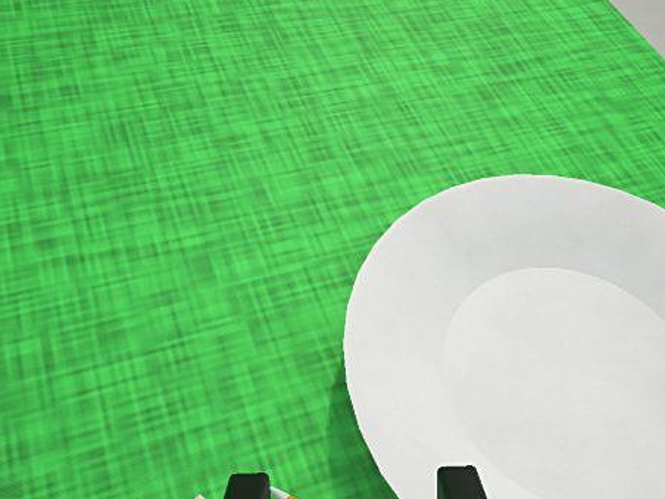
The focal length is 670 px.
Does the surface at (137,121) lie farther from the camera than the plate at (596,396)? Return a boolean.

true

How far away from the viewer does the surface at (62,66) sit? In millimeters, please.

Somewhere near 346 millimeters.

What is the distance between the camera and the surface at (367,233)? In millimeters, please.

Approximately 299 millimeters.

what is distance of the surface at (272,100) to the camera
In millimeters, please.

It's 346 millimeters away.

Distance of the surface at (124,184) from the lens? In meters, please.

It's about 0.303 meters away.

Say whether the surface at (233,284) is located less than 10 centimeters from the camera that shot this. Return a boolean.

false

